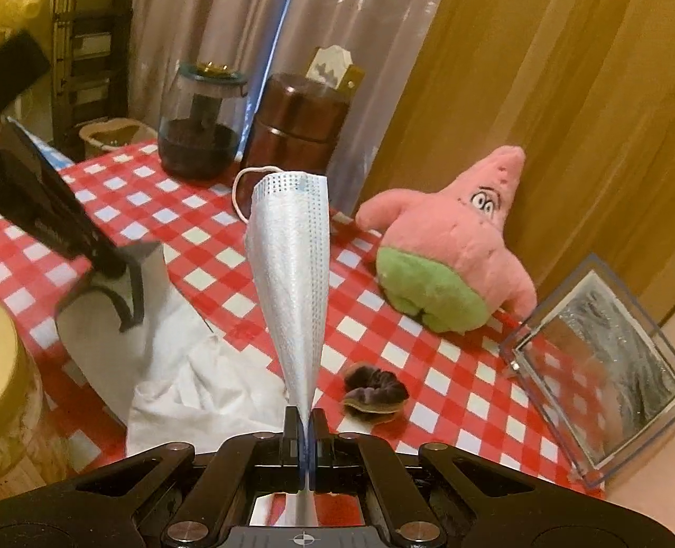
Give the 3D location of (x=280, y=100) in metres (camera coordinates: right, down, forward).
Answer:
(-0.063, -0.209, 0.437)

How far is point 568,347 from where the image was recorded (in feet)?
1.339

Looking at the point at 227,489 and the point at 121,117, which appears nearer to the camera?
the point at 227,489

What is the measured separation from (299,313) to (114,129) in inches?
83.51

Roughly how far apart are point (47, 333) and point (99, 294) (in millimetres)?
98

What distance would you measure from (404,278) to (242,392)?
23.6cm

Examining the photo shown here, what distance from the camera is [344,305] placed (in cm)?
44.4

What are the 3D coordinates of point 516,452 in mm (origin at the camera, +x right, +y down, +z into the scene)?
(195, 182, 360)

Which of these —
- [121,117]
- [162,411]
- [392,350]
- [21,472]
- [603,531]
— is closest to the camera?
[603,531]

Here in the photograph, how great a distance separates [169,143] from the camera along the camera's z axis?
1.697 feet

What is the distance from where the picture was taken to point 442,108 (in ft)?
1.621

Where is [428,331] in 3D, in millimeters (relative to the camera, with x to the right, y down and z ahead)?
(109, 66, 461)

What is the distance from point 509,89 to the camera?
44.2 cm

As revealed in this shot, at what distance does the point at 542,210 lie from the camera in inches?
19.20

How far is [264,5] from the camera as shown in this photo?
1.283 metres

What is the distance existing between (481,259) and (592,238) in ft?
0.685

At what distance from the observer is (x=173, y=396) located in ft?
0.823

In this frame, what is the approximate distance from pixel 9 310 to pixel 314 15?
146.7cm

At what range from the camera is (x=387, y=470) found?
0.075 m

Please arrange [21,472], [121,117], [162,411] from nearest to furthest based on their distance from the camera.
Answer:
1. [21,472]
2. [162,411]
3. [121,117]

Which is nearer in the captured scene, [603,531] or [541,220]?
[603,531]

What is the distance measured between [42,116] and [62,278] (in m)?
1.886

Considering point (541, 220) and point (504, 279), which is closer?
point (504, 279)
